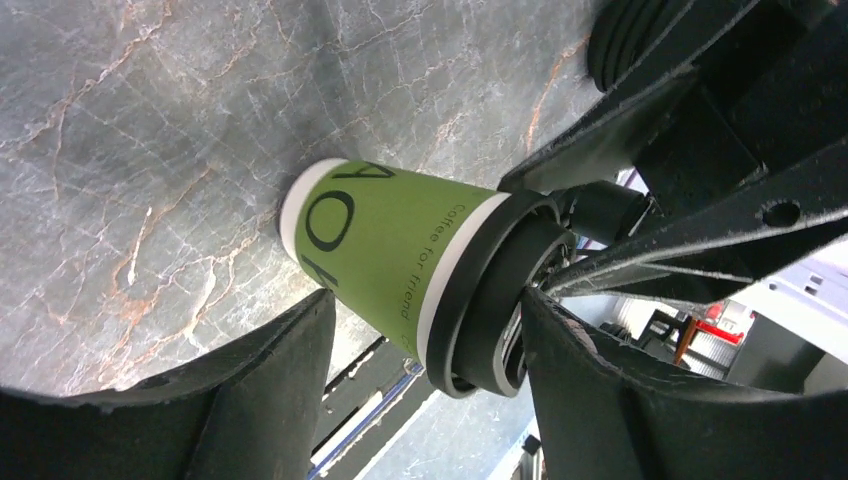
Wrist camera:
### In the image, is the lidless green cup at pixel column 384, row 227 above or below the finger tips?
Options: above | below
above

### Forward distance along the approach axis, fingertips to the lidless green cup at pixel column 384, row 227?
3.0 cm.

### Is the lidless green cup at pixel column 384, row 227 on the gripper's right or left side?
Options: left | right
left

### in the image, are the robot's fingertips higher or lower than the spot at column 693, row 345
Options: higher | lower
higher

